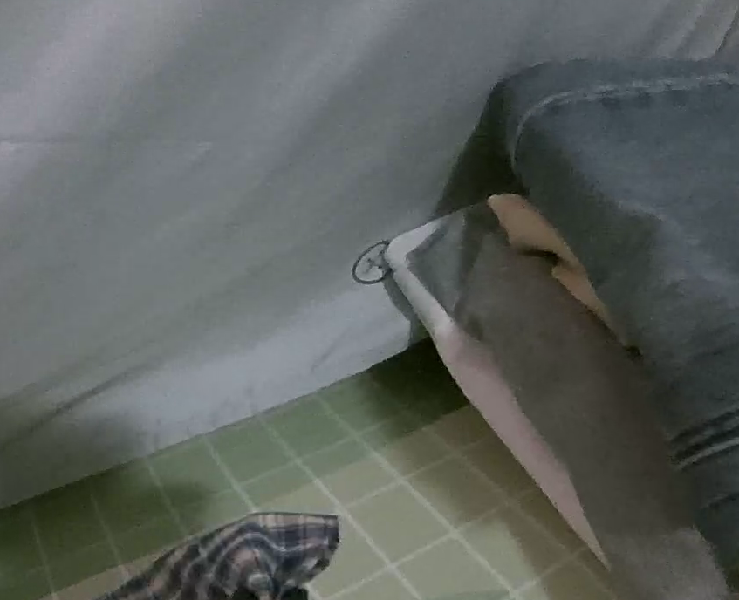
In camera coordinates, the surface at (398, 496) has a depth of 34.0 cm.
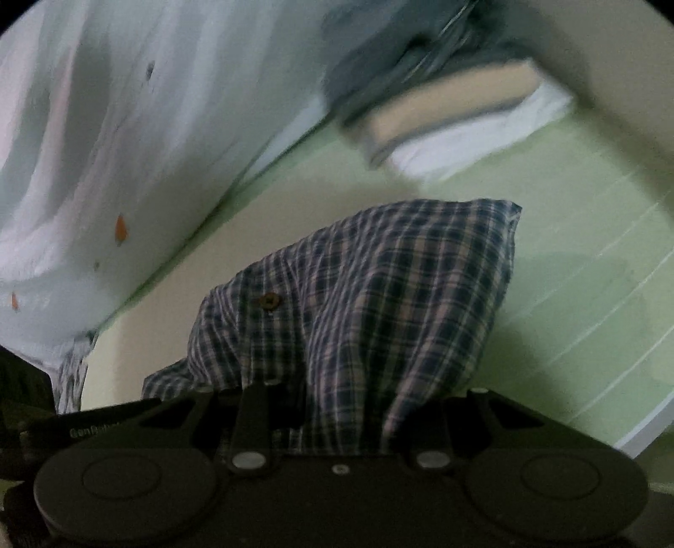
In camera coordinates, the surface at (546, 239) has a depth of 26.7 cm.
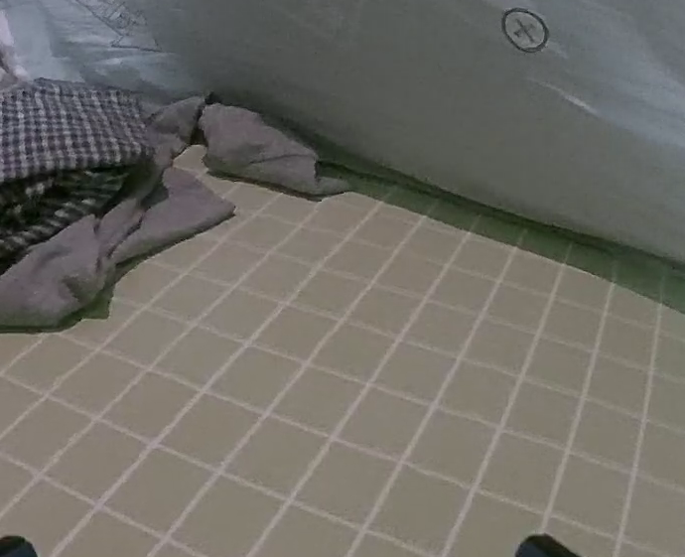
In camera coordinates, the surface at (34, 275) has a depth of 42.6 cm.
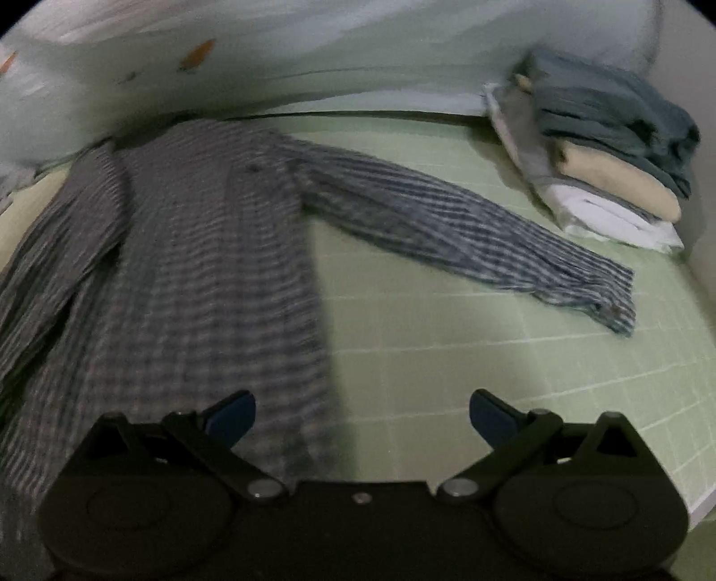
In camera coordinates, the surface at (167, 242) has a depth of 25.9 cm.
